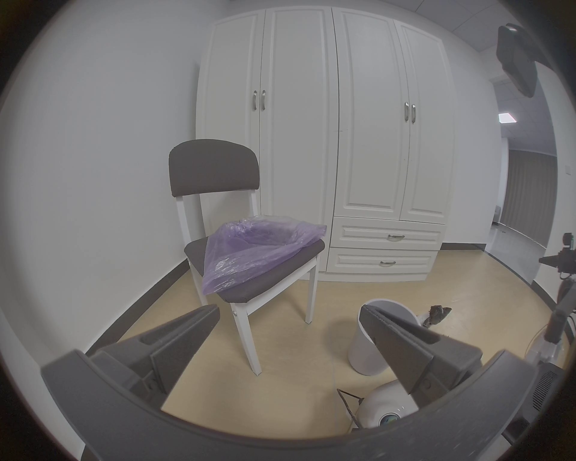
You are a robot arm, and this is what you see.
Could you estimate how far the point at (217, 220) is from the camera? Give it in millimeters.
911mm
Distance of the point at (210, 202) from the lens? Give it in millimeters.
874mm
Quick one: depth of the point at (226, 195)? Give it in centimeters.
84.9cm
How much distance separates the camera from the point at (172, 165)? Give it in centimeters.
41.7cm
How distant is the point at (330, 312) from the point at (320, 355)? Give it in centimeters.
25.0cm
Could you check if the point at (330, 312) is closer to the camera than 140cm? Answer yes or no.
yes
